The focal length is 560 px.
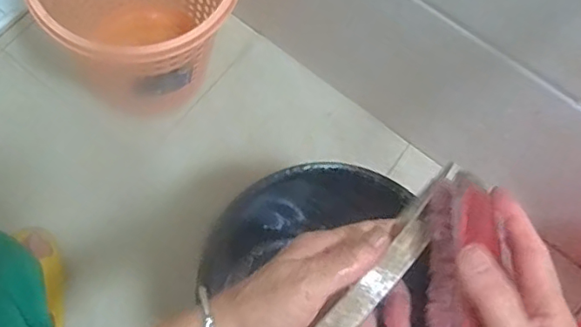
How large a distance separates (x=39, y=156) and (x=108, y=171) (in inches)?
4.67

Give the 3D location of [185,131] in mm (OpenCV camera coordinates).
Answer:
(-170, -52, 863)

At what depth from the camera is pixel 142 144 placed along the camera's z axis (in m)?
0.854

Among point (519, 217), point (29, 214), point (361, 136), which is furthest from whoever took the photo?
point (361, 136)

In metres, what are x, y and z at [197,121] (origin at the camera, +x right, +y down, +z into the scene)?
(-0.151, -0.067, 0.870)

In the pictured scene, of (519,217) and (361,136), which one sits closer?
(519,217)

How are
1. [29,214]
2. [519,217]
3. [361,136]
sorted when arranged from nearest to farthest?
[519,217], [29,214], [361,136]

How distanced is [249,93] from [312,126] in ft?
0.371

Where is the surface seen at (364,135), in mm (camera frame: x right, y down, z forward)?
(112, -46, 898)

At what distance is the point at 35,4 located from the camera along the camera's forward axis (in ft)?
1.909

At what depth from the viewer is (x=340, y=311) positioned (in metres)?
0.336

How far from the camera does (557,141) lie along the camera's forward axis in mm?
711

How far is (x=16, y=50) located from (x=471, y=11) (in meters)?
0.694

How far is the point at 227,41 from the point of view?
0.916 m

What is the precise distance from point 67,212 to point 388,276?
0.609 m

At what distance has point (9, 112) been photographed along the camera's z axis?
85.3 centimetres

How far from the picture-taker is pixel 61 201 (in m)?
0.812

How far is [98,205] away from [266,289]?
567mm

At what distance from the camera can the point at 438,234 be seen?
1.097 feet

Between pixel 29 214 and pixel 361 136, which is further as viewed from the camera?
pixel 361 136

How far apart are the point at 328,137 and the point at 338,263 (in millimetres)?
588

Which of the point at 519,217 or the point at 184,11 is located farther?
the point at 184,11

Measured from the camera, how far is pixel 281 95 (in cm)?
88.3
